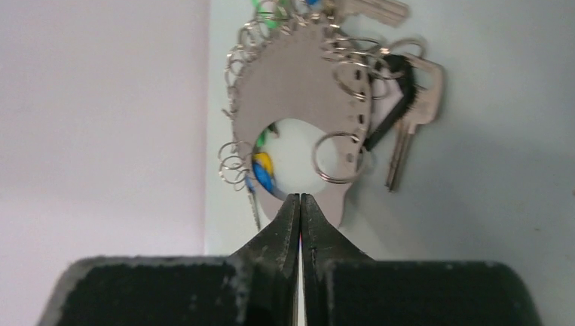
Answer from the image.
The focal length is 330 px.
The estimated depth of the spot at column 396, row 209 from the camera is 0.127 m.
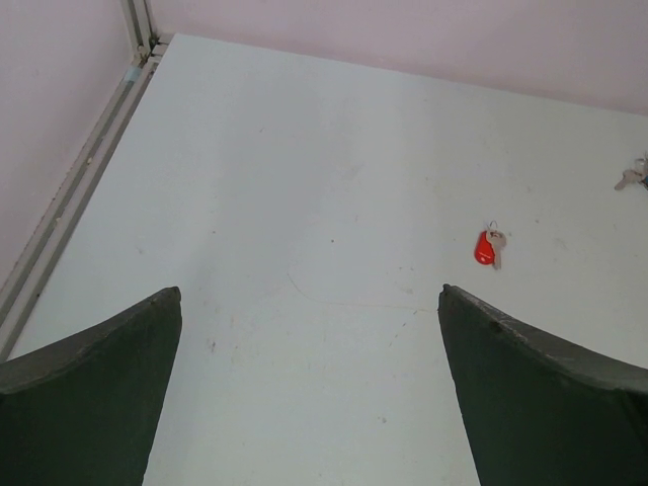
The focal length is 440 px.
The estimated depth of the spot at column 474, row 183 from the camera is 0.558 m.
